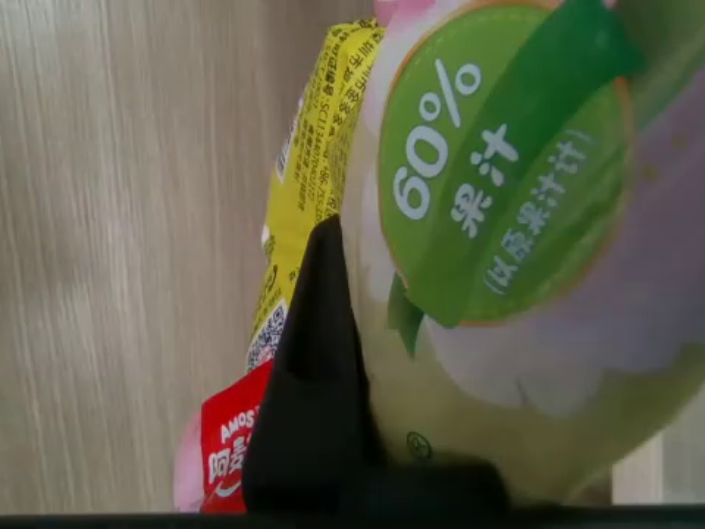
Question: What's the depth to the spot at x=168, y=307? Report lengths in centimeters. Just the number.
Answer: 37.2

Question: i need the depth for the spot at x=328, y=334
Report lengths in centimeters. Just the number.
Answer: 8.2

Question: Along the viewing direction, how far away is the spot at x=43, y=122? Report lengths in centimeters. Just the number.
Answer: 29.3

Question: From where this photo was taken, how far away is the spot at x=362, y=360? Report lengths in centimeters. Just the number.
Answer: 7.9

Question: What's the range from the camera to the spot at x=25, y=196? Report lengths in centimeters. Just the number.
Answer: 28.8

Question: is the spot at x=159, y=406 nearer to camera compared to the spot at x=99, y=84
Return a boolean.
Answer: false

